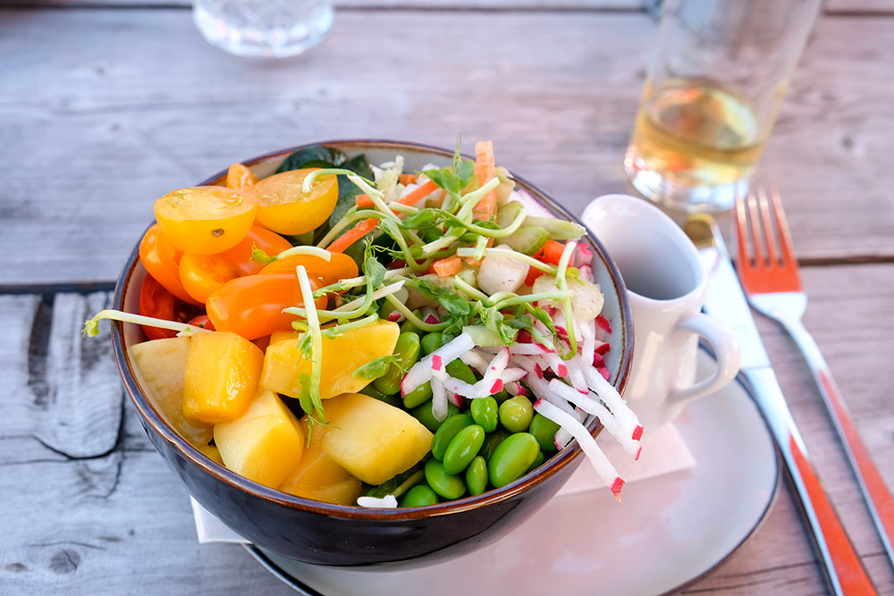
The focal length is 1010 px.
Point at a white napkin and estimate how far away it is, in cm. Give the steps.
Pixel: (583, 478)
Opposite edges: (197, 532), (690, 453)
Size in the image = √((690 − 197)² + (532 − 453)²) = 499 px
True size ≈ 17.1 cm
Distance from the camera = focal length × true size ÷ size in the image = 1010 × 17.1 ÷ 499 = 34.6 cm
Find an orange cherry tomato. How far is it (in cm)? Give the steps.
Pixel: (257, 305)
Opposite edges: (208, 314), (324, 297)
Size in the image = √((324 − 208)² + (314 − 297)²) = 117 px
True size ≈ 3.4 cm
Distance from the camera = focal length × true size ÷ size in the image = 1010 × 3.4 ÷ 117 = 29.4 cm
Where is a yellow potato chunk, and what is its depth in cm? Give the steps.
Pixel: (333, 360)
Opposite edges: (261, 380), (395, 340)
Size in the image = √((395 − 261)² + (380 − 340)²) = 140 px
True size ≈ 3.9 cm
Distance from the camera = focal length × true size ÷ size in the image = 1010 × 3.9 ÷ 140 = 28.1 cm
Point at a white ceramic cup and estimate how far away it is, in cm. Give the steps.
Pixel: (662, 307)
Opposite edges: (629, 197), (688, 400)
Size in the image = √((688 − 629)² + (400 − 197)²) = 211 px
True size ≈ 7.3 cm
Distance from the camera = focal length × true size ÷ size in the image = 1010 × 7.3 ÷ 211 = 34.9 cm
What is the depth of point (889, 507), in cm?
35.6
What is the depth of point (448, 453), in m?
0.277
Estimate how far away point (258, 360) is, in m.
0.287
